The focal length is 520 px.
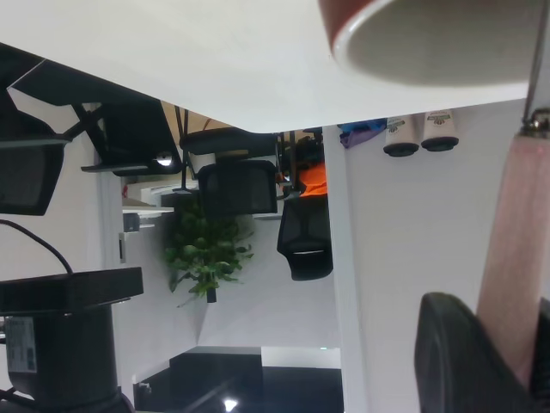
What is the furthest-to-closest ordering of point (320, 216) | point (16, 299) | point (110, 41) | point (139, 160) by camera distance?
point (320, 216), point (139, 160), point (16, 299), point (110, 41)

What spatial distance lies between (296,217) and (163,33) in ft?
10.952

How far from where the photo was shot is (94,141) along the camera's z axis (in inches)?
68.42

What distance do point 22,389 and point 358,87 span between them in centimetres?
41.7

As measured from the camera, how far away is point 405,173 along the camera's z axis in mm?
1707

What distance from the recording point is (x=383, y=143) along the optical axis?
5.656 ft

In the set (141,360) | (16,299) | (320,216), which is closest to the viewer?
(16,299)

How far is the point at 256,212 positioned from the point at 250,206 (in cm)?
5.2

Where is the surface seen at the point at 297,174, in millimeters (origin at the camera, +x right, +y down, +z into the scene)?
(107, -244, 3314)

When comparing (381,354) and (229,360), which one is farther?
(229,360)

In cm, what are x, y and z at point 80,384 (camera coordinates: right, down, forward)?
(-18.4, 15.7, 48.8)

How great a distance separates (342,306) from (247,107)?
1390 millimetres

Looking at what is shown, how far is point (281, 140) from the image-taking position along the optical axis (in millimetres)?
3289

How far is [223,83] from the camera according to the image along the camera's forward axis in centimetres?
43.7

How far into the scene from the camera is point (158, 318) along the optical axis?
16.007 feet

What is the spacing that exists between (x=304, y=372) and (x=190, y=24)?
4.684m

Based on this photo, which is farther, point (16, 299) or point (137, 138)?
point (137, 138)

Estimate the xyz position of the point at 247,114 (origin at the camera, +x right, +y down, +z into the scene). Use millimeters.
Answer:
(-34, -104, 552)

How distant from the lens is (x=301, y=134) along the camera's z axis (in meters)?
3.338

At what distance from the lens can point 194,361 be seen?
5193 mm

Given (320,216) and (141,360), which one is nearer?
(320,216)

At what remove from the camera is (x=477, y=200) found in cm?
163.5

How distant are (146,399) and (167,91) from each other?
16.263ft
